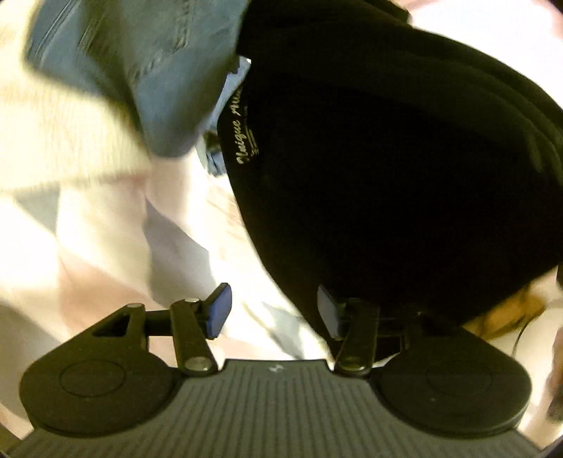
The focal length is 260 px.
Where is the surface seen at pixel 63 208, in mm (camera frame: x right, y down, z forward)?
(-217, -17, 200)

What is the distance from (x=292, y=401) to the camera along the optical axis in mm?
49

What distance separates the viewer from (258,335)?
40.7cm

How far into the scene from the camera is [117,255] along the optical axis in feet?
0.813

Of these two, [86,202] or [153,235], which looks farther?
[153,235]

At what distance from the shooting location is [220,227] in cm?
39.9

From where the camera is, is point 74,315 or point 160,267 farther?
point 160,267

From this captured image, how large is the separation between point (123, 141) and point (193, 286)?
199 mm

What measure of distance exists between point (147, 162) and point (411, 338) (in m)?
0.269

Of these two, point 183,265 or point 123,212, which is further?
point 183,265

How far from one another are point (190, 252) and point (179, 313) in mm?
259

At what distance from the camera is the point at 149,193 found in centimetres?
28.9

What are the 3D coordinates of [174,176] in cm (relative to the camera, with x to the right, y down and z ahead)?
(-13.6, -6.4, 32.2)

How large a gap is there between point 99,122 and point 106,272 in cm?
15.4

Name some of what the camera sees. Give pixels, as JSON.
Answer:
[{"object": "black garment", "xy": [386, 169]}]

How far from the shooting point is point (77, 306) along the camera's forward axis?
0.204m

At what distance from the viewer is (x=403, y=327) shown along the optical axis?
77 millimetres

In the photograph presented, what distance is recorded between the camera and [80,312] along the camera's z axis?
0.205 meters
